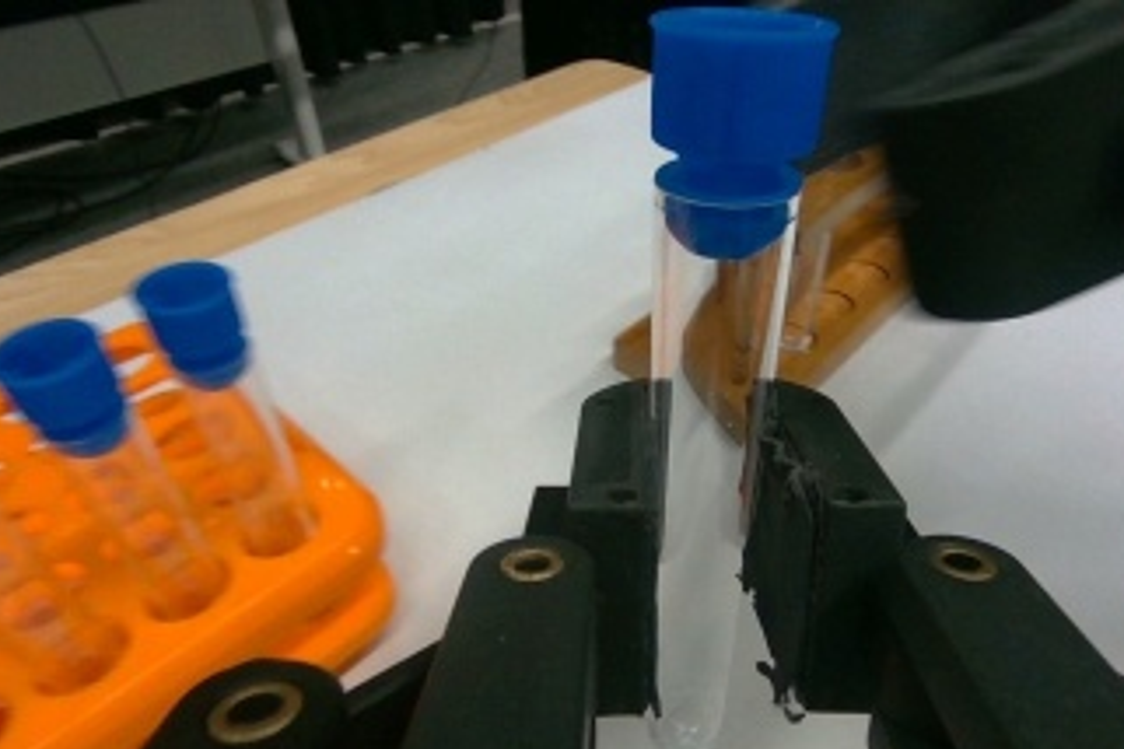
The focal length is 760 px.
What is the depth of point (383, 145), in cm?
48.3
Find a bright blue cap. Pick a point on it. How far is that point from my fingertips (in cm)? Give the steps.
Where the fingertips would meet: at (695, 471), depth ≈ 11.4 cm
Bright blue cap: at (50, 369), depth ≈ 11.8 cm
Forward = object depth - fingertip depth = 11.8 - 11.4 = 0.4 cm
Right of the fingertips ≈ -10.1 cm
Down from the fingertips ≈ -1.6 cm
Total distance = √(forward² + right² + down²) = √(0.4² + (-10.1)² + (-1.6)²) = 10.2 cm
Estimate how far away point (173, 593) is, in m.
0.158
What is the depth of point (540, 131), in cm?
45.5
